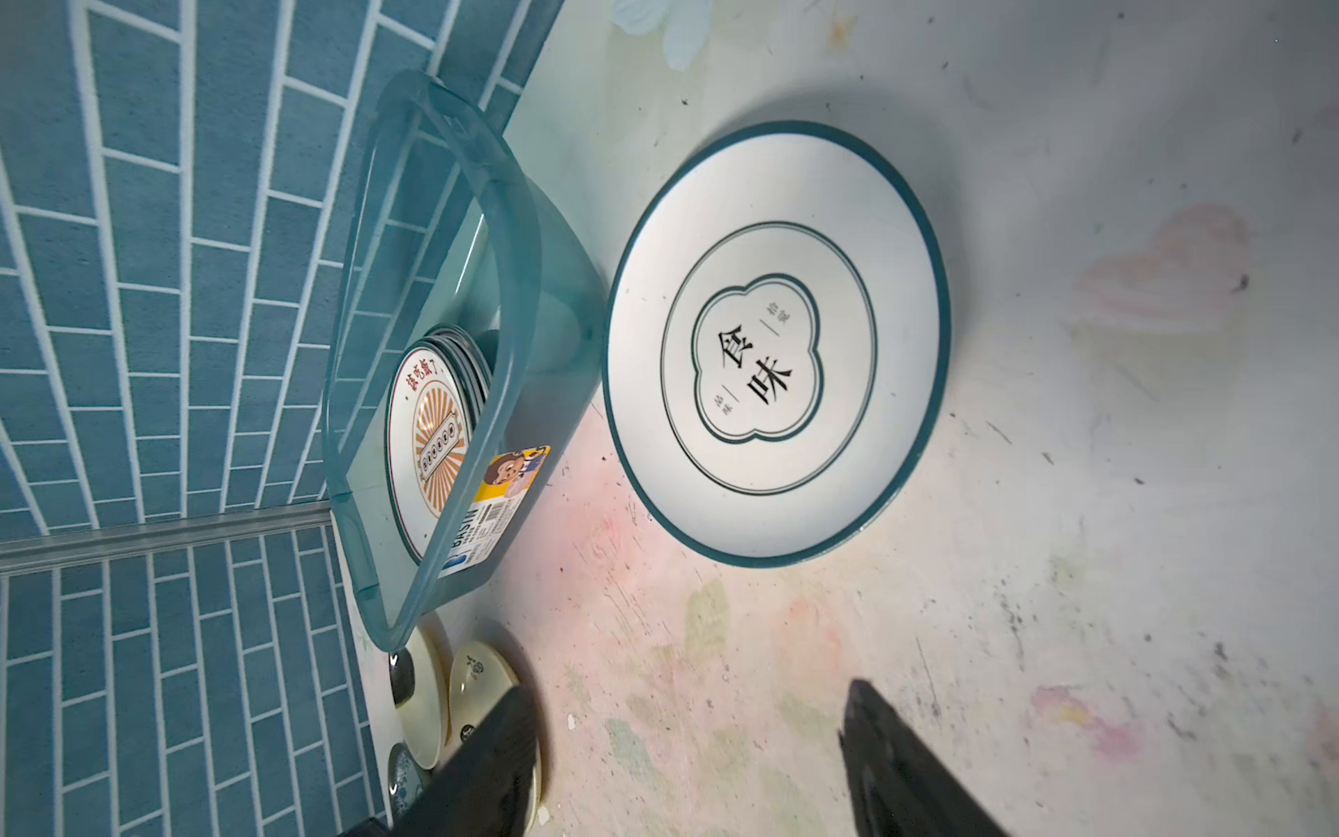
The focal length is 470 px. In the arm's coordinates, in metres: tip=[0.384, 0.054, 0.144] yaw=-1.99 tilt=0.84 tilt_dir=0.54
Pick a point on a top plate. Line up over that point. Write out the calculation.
Top plate: at (778, 356)
Where the gripper would land: (896, 562)
Gap right in the picture ≈ -0.053 m
Gap up in the picture ≈ 0.082 m
Picture right, in the arm's axes = (cos(yaw), sin(yaw)) = (cos(-1.99), sin(-1.99)) = (-0.407, -0.913)
Picture up, in the arm's axes = (-sin(yaw), cos(yaw)) = (0.913, -0.407)
Move = gap right * picture right + gap up * picture up = -0.053 * (-0.407, -0.913) + 0.082 * (0.913, -0.407) = (0.096, 0.015) m
New position = tip + move = (0.384, 0.054) + (0.096, 0.015) = (0.480, 0.069) m
Length of the move = sqrt(0.096^2 + 0.015^2) = 0.097 m
Lined up before moving (within 0.02 m)? 0.097 >= 0.02, so no
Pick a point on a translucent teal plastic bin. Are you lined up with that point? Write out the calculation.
Translucent teal plastic bin: at (481, 280)
Where the gripper would land: (896, 562)
Gap right in the picture ≈ -0.351 m
Gap up in the picture ≈ 0.168 m
Picture right, in the arm's axes = (cos(yaw), sin(yaw)) = (cos(-1.99), sin(-1.99)) = (-0.407, -0.913)
Picture up, in the arm's axes = (-sin(yaw), cos(yaw)) = (0.913, -0.407)
Move = gap right * picture right + gap up * picture up = -0.351 * (-0.407, -0.913) + 0.168 * (0.913, -0.407) = (0.296, 0.252) m
New position = tip + move = (0.384, 0.054) + (0.296, 0.252) = (0.680, 0.306) m
Length of the move = sqrt(0.296^2 + 0.252^2) = 0.389 m
Lined up (within 0.02 m)? 0.389 >= 0.02, so no
